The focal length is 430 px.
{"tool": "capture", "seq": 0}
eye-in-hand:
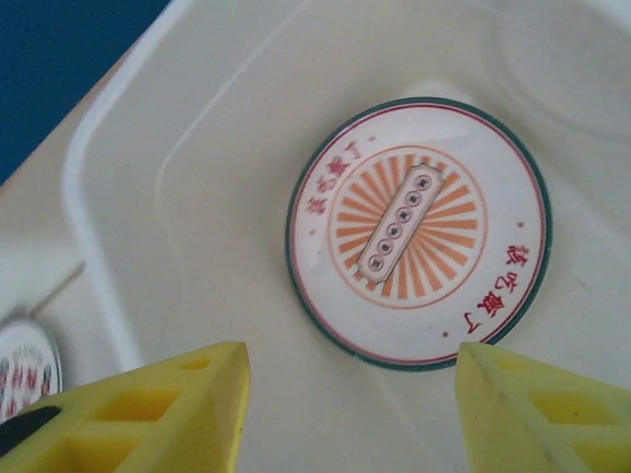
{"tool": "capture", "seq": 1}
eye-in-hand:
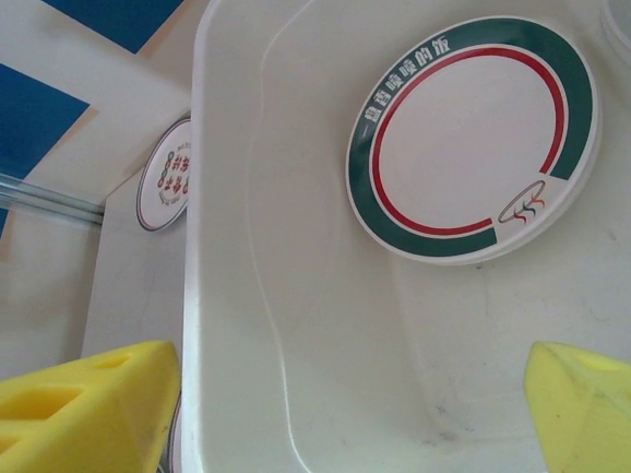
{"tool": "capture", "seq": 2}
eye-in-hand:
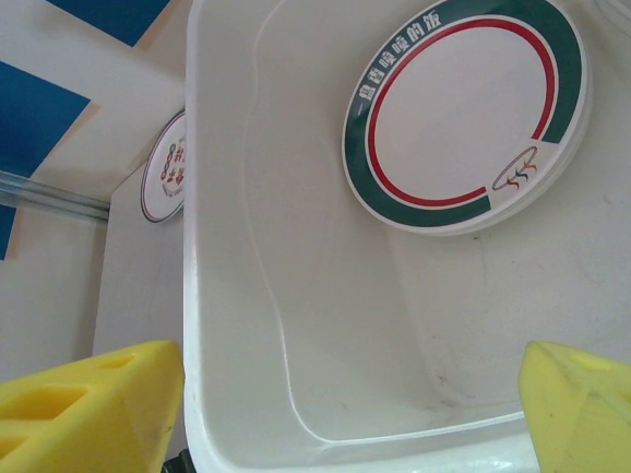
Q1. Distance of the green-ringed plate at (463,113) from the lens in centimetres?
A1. approximately 30.4 centimetres

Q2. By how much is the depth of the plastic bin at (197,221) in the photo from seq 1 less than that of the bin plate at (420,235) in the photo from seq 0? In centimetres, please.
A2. 8.5 centimetres

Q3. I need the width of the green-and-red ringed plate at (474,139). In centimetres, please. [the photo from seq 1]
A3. approximately 17.4 centimetres

